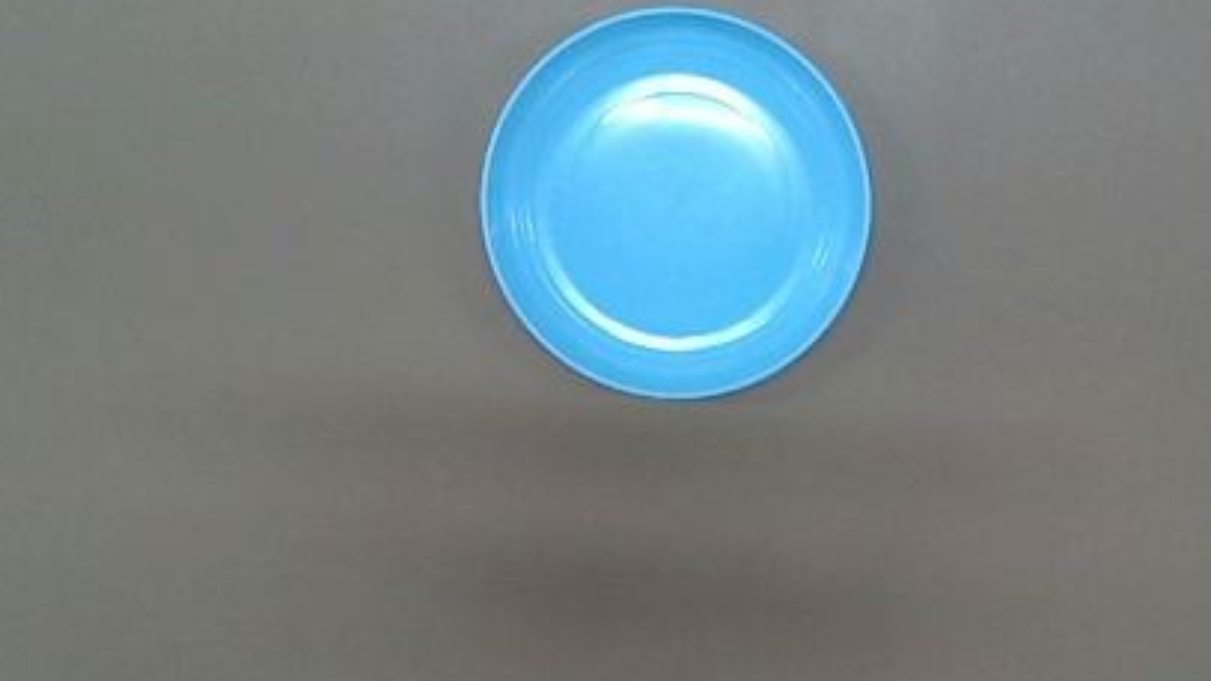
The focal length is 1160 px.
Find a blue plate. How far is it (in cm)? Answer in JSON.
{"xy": [673, 194], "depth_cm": 60.0}
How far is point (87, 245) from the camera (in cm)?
61.0
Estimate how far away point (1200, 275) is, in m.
0.623
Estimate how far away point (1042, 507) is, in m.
0.646
